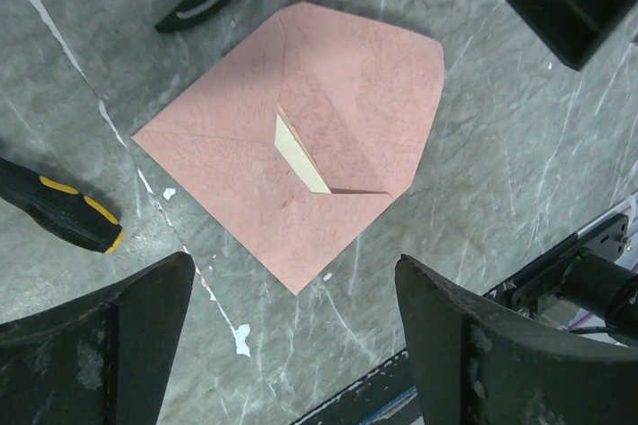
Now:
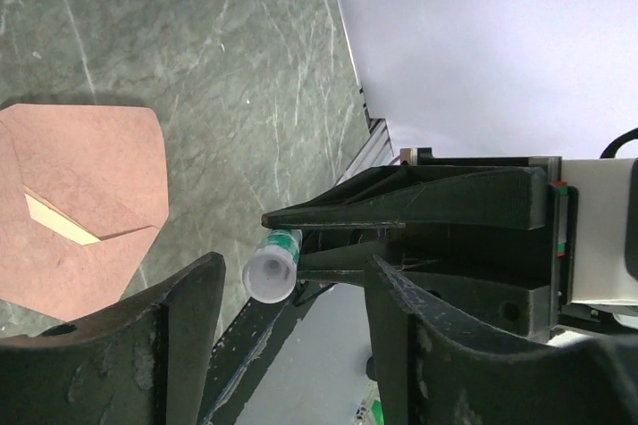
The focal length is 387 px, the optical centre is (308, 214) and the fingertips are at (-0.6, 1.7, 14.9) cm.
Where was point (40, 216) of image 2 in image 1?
[283, 145]
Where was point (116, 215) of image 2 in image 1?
[356, 168]
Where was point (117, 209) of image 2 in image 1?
[359, 161]
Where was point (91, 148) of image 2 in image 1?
[359, 78]
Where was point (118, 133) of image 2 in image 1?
[395, 66]
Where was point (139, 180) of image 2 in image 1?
[396, 134]
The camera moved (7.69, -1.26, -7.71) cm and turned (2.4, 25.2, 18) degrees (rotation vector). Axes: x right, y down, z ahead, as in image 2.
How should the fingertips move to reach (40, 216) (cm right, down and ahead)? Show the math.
Same point in image 1: (283, 145)
Lens distortion: small, but the parallax is too slight for a reliable depth
Depth ~ 29.8 cm
Right of the camera ~ -20.9 cm
Down from the camera ~ 0.1 cm
Offset = (right, down, depth) - fingertips = (-20.9, 0.1, 29.8) - (-0.6, 1.7, 14.9) = (-20.3, -1.6, 14.9) cm
Between the fingers? no
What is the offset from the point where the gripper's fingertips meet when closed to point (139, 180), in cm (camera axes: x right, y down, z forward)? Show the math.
Same point in image 1: (396, 134)
Lens distortion: small
With the camera's turn undone = (396, 134) rotated by (-2.4, -25.2, -18) degrees = (199, 154)
Parallax in x = 199 - 139 = 60 px
Pixels from centre = 199 - 308 = -109 px
Depth = (focal length * move right - pixels from centre * move ahead) / parallax = (387 * 7.69 - (-109) * (-7.71)) / 60 = (2976.03 - 840.39) / 60 = 2135.64 / 60 = 35.6 cm
Right of the camera = (x - centre x) * depth / focal length = (139 - 308) * 35.6 / 387 = -15.5 cm
Down from the camera = (y - centre y) * depth / focal length = (180 - 214) * 35.6 / 387 = -3.1 cm
Offset = (right, down, depth) - fingertips = (-15.5, -3.1, 35.6) - (-0.6, 1.7, 14.9) = (-14.9, -4.8, 20.7) cm
Between the fingers? no
